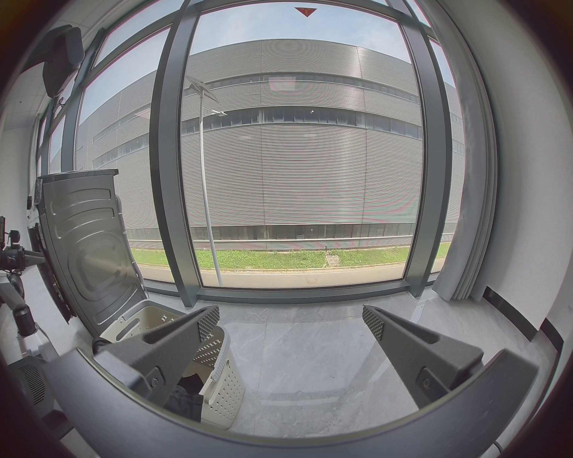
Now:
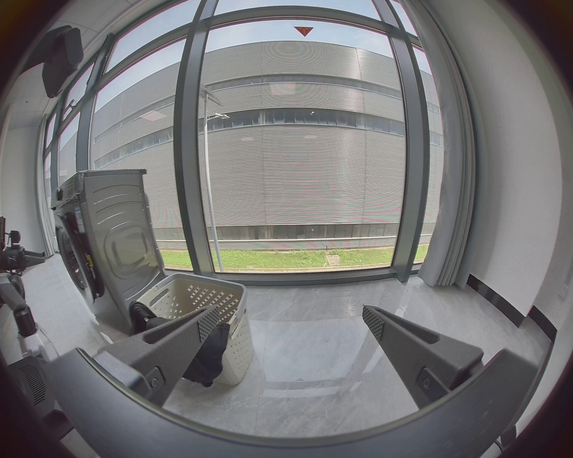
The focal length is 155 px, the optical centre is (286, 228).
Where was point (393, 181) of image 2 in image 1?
[410, 182]
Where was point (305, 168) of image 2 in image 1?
[308, 164]
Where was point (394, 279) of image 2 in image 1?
[406, 293]
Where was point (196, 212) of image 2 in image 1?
[177, 218]
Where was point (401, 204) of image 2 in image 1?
[418, 208]
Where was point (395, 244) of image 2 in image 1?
[408, 251]
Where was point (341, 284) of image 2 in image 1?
[348, 301]
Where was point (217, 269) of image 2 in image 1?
[205, 283]
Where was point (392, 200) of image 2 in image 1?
[408, 204]
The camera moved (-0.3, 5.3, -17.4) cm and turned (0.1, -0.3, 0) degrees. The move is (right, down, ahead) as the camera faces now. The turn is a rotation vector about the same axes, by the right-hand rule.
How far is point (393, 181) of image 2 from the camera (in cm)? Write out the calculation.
Match in image 1: (410, 182)
Lens distortion: too large to triangulate
Estimated depth ≈ 92.6 cm
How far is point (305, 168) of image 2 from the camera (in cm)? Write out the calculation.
Match in image 1: (308, 164)
Lens distortion: small
Without the rotation = (308, 164) rotated by (-0.1, 0.3, 0) degrees = (309, 164)
Shift in x = 309 - 305 = 4 px, too small to triangulate
Estimated depth ≈ 90.2 cm
